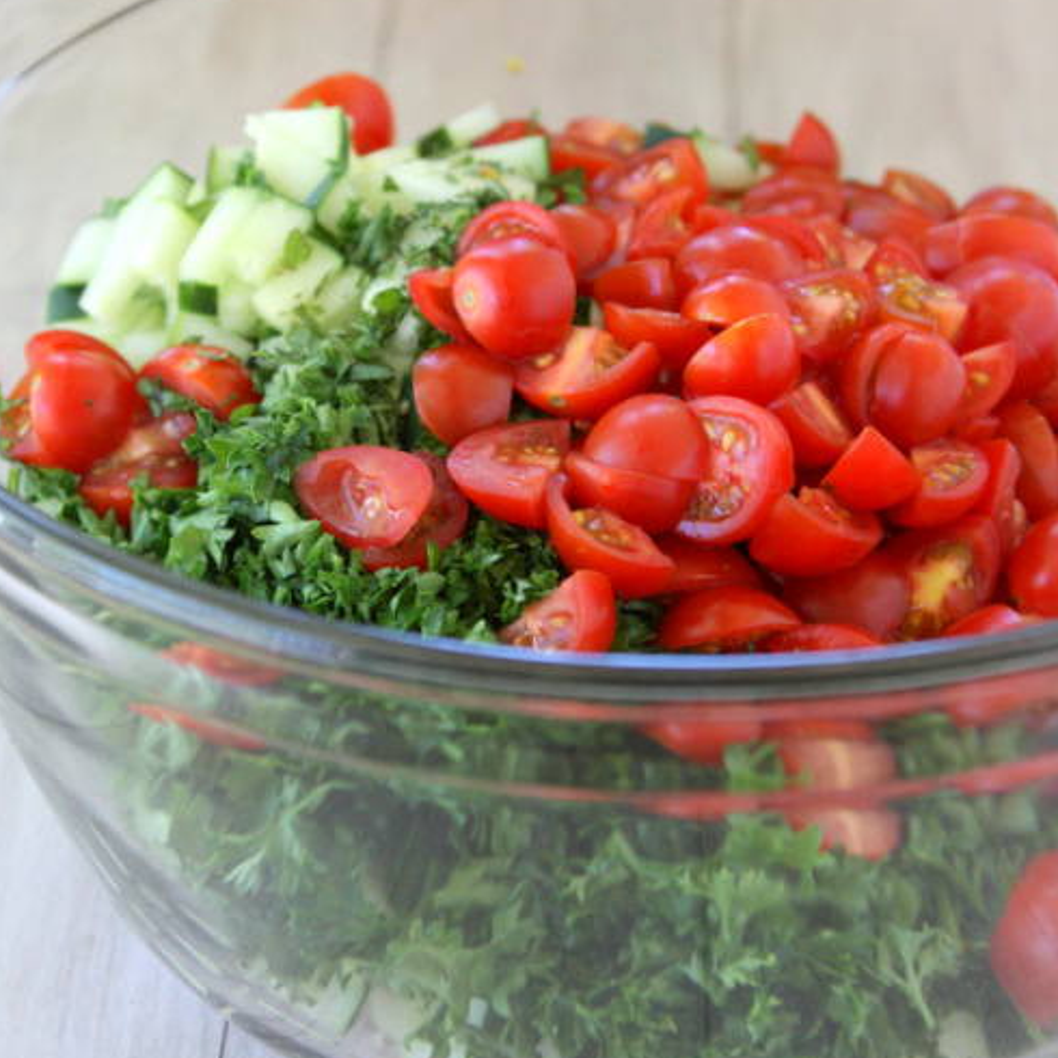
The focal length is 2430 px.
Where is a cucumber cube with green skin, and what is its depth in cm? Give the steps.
Pixel: (301, 150)
Endpoints: (255, 150), (348, 150)
Size in the image = 348 - 255 = 93 px
Physical size ≈ 1.6 cm
Distance = focal length * physical size / size in the image = 2430 * 1.6 / 93 = 41.8 cm
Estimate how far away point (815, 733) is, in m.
0.295
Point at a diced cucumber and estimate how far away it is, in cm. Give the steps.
Pixel: (139, 255)
Endpoints: (98, 318), (188, 180)
Size in the image = sqrt((188 - 98)^2 + (318 - 180)^2) = 165 px
Physical size ≈ 2.9 cm
Distance = focal length * physical size / size in the image = 2430 * 2.9 / 165 = 42.7 cm
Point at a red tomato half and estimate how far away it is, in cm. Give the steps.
Pixel: (737, 469)
Endpoints: (720, 543), (754, 404)
Size in the image = sqrt((754 - 720)^2 + (543 - 404)^2) = 143 px
Physical size ≈ 2.1 cm
Distance = focal length * physical size / size in the image = 2430 * 2.1 / 143 = 35.7 cm
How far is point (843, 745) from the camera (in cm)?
29.7
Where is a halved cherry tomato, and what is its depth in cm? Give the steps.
Pixel: (748, 251)
Endpoints: (674, 264), (819, 240)
Size in the image = sqrt((819 - 674)^2 + (264 - 240)^2) = 147 px
Physical size ≈ 2.3 cm
Distance = focal length * physical size / size in the image = 2430 * 2.3 / 147 = 38.0 cm
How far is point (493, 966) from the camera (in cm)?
32.5
